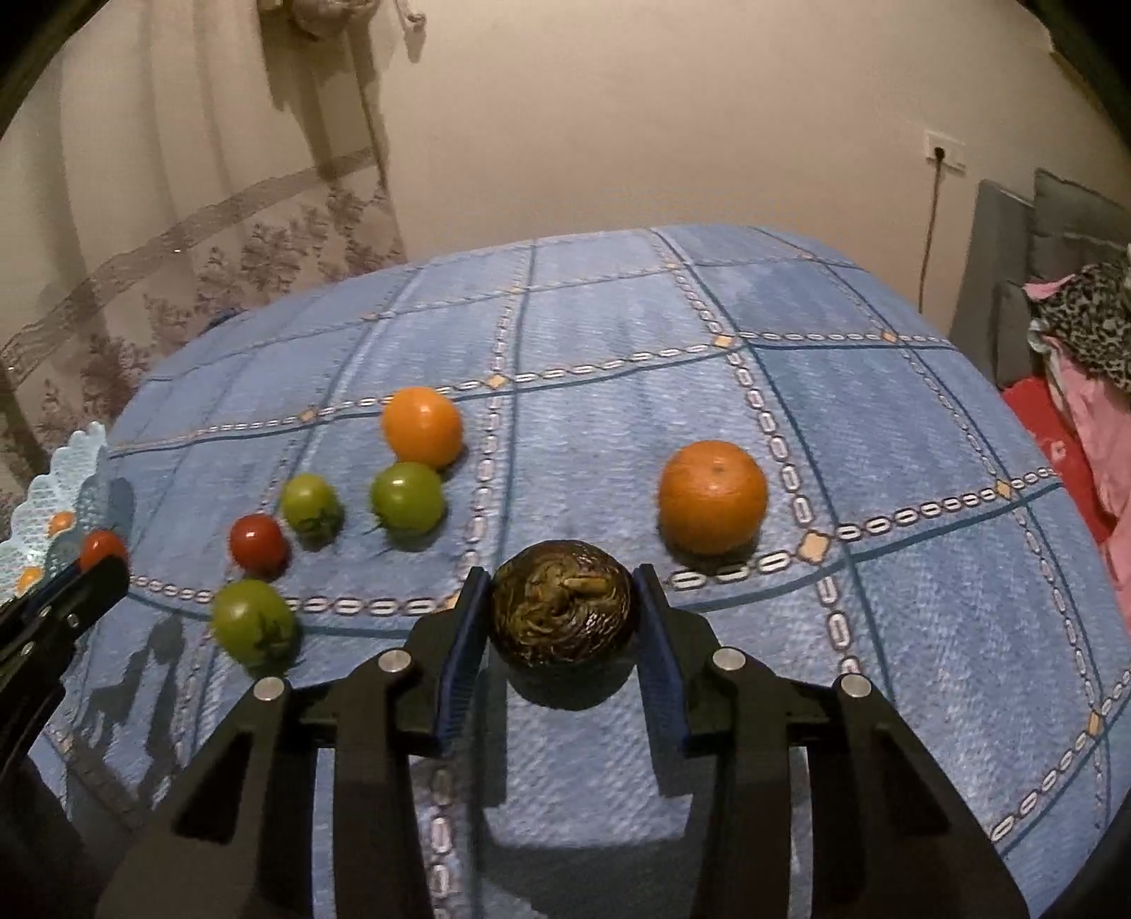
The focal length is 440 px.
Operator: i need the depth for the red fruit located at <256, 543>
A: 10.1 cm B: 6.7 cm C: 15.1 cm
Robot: C
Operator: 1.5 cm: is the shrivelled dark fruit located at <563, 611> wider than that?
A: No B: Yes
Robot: B
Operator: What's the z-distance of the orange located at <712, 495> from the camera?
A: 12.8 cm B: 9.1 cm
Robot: A
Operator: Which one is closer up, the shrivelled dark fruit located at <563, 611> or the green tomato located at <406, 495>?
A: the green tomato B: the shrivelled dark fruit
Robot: B
